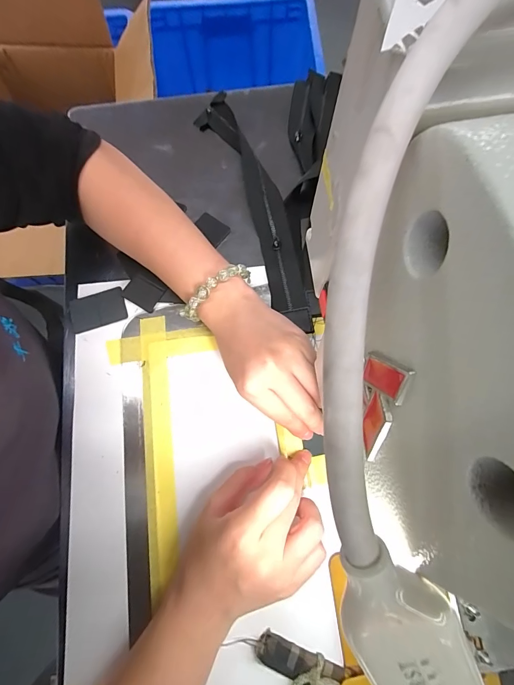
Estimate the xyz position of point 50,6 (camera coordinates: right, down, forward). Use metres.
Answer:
(-0.366, -0.596, 0.591)

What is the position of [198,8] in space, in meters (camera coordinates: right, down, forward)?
(-0.121, -0.693, 0.690)

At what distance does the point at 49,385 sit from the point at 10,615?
95.2 cm

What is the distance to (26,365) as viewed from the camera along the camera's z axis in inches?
10.29

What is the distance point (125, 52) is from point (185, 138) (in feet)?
1.617

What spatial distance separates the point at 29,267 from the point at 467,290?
56.6cm

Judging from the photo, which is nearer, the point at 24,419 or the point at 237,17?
the point at 24,419

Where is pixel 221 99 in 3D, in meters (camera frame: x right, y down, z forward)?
(-0.040, -0.274, 0.376)

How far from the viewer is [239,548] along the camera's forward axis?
0.208 m

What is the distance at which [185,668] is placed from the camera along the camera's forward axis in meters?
0.223

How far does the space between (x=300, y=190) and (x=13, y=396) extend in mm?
325

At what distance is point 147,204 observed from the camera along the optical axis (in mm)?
284

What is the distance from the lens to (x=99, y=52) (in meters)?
0.655

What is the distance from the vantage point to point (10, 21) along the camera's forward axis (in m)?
0.605

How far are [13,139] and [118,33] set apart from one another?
72.3 centimetres

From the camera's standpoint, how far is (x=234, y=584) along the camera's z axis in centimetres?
21.4

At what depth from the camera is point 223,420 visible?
299 millimetres

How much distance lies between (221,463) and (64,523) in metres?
0.139

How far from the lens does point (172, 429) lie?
297 mm

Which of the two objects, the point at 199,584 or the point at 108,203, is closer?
the point at 199,584

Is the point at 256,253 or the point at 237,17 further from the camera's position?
the point at 237,17

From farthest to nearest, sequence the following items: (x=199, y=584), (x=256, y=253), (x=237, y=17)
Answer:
(x=237, y=17)
(x=256, y=253)
(x=199, y=584)

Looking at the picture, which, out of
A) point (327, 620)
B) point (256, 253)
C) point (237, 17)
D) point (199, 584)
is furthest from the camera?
point (237, 17)
